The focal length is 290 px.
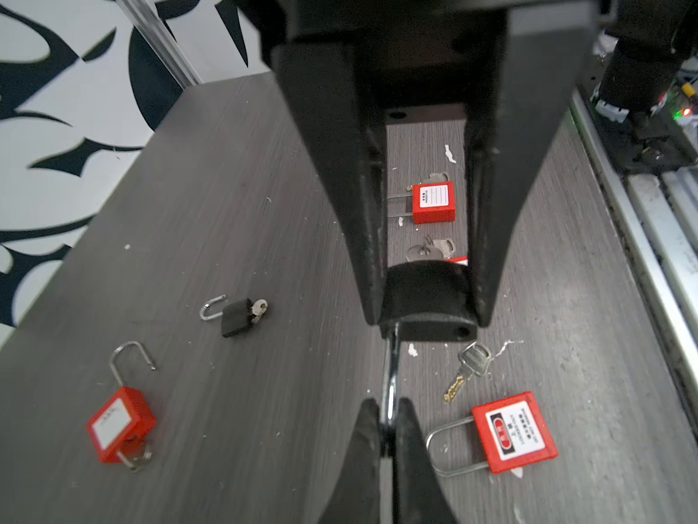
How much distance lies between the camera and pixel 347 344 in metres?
0.28

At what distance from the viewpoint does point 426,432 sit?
0.23 metres

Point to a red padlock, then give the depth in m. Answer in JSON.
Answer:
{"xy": [514, 433], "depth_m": 0.192}

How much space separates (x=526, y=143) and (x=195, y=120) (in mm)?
670

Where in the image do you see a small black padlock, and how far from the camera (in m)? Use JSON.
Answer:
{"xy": [426, 295], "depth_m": 0.097}

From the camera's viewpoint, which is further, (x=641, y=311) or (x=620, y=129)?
(x=620, y=129)

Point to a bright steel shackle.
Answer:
[391, 367]

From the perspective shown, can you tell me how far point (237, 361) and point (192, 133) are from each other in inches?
17.63

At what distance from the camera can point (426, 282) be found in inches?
3.96

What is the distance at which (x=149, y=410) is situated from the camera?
0.31 metres

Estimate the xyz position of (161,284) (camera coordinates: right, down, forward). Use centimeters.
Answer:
(-22.9, 2.5, 39.8)

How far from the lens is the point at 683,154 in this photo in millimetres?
247

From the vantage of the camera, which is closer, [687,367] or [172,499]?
[687,367]

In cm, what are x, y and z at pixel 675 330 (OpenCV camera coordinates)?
(25.6, 5.1, 20.0)

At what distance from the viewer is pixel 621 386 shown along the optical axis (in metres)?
0.20

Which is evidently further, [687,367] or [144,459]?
[144,459]

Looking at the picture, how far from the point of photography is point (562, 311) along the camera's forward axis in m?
0.23

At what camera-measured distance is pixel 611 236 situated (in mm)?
248

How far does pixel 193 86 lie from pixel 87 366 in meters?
0.57

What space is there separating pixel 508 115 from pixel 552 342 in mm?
230

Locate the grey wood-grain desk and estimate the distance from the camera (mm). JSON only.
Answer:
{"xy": [227, 204], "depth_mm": 441}
